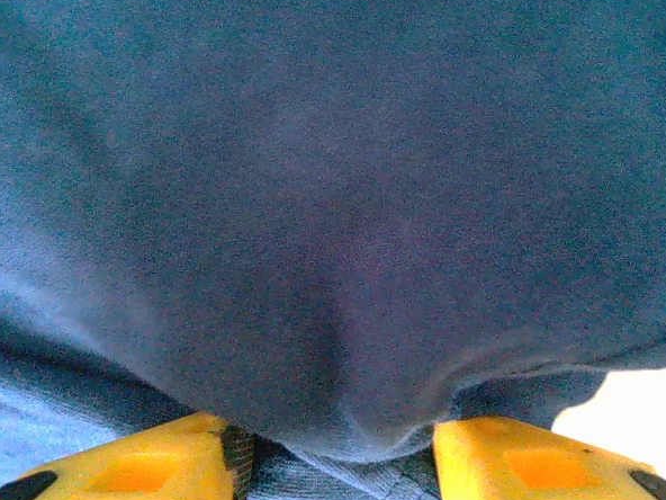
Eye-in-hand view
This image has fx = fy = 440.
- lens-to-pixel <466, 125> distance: 61 millimeters.
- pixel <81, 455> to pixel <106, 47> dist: 62 millimeters.
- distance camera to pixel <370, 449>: 78 millimeters.
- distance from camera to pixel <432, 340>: 71 millimeters.
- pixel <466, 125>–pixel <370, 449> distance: 57 millimeters.
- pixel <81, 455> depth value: 69 millimeters.
